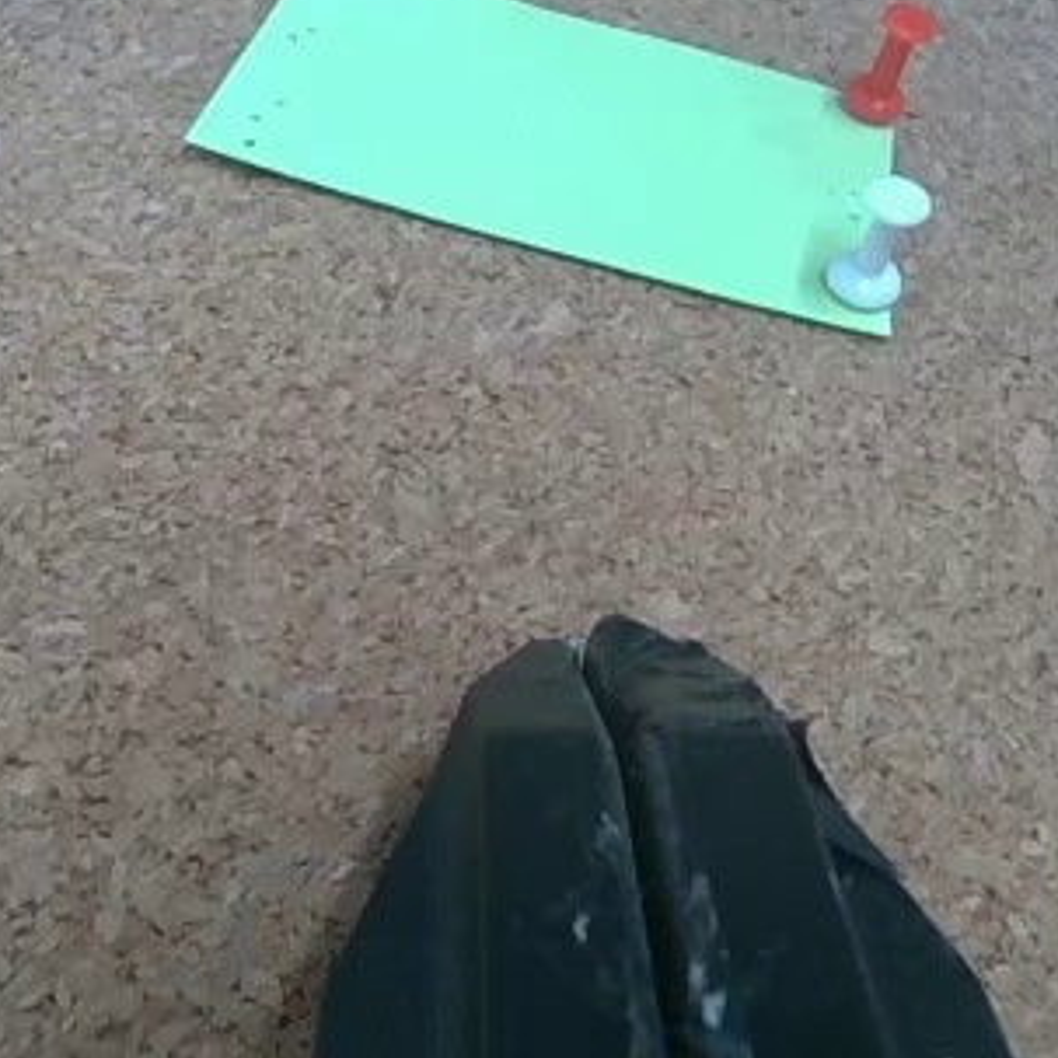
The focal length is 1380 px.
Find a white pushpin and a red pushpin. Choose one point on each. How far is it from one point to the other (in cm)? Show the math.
White pushpin: at (864, 277), depth ≈ 14.5 cm
Red pushpin: at (909, 26), depth ≈ 16.4 cm
Difference in the image plane ≈ 3.6 cm
Depth difference = 16.4 − 14.5 = 1.9 cm
Total distance = √(difference in the image plane² + depth difference²) = √(3.6² + 1.9²) = 4.1 cm
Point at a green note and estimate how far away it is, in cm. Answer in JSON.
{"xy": [413, 89], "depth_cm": 15.9}
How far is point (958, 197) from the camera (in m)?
0.165
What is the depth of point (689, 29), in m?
0.180
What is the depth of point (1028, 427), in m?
0.140
